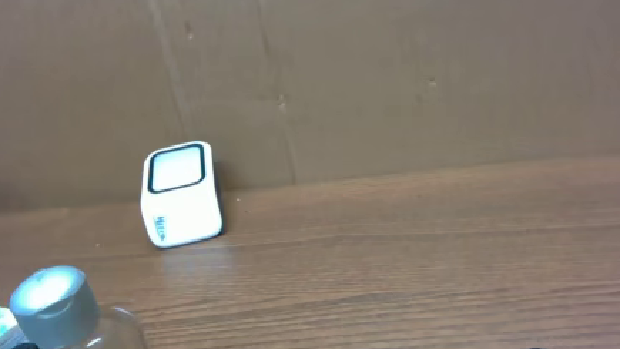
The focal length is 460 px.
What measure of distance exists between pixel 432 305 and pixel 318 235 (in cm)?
16.8

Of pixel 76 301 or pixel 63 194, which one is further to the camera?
pixel 63 194

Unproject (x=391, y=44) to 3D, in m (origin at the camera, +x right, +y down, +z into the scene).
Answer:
(0.096, -0.154, 0.563)

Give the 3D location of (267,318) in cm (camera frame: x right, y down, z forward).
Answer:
(-3.7, 12.5, 39.4)

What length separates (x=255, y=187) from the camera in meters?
0.673

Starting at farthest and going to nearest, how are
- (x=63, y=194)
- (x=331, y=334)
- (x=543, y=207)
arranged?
(x=63, y=194) → (x=543, y=207) → (x=331, y=334)

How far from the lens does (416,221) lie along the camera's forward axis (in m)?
0.502

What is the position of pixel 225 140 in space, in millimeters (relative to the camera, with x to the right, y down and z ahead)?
(-120, -48, 657)

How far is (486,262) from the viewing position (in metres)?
0.414

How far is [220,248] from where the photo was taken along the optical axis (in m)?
0.522

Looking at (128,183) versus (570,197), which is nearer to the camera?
(570,197)

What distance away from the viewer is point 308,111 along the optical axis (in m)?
0.617

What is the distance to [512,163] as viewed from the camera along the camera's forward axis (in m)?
0.591

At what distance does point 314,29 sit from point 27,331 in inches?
18.61

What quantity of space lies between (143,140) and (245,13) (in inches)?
9.74

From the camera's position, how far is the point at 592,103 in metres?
0.550

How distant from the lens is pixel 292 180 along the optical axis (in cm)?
66.4

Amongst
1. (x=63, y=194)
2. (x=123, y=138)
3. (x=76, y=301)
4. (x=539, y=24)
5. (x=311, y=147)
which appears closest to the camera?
(x=76, y=301)

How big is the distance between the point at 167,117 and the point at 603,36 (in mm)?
545

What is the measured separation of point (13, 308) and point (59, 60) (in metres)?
0.569

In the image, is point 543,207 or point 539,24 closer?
point 543,207

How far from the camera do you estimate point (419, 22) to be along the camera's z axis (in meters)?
0.546

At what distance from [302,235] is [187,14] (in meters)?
0.317
